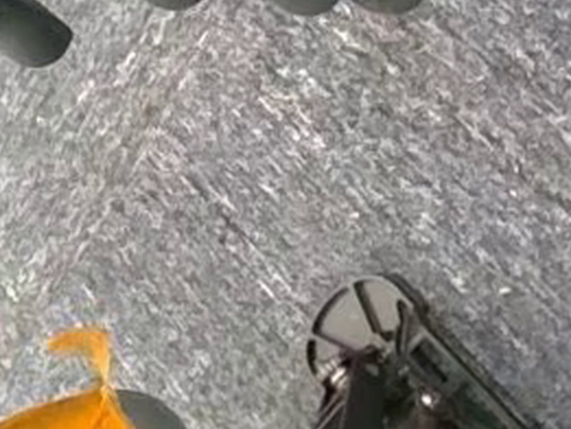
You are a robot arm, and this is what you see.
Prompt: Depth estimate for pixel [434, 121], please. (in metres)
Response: Estimated at 0.562 metres.

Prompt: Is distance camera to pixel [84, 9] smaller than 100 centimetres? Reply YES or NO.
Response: YES

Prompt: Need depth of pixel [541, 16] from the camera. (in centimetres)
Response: About 52.6 centimetres.

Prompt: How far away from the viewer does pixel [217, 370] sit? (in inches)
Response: 25.9 inches.

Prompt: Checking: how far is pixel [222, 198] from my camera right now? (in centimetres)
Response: 65.0 centimetres, roughly.

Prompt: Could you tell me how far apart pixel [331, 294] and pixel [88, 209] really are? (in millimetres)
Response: Around 233 millimetres.

